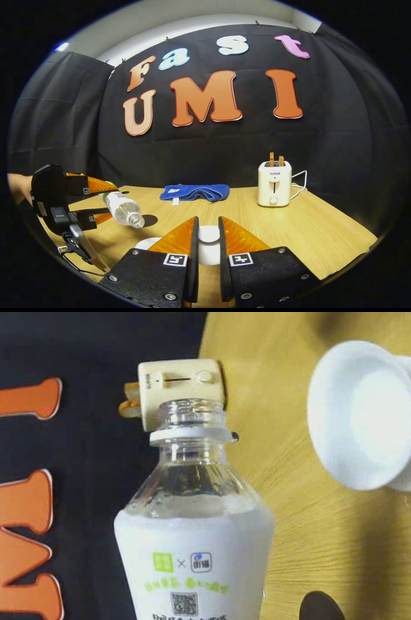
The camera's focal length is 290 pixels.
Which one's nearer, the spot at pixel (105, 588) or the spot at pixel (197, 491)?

the spot at pixel (197, 491)

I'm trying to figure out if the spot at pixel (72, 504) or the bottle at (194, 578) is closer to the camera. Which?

the bottle at (194, 578)

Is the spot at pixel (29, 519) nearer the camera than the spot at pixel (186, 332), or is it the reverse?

the spot at pixel (29, 519)

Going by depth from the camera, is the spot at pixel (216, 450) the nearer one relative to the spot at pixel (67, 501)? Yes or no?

yes

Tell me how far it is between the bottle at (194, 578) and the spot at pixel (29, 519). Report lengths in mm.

575 millimeters

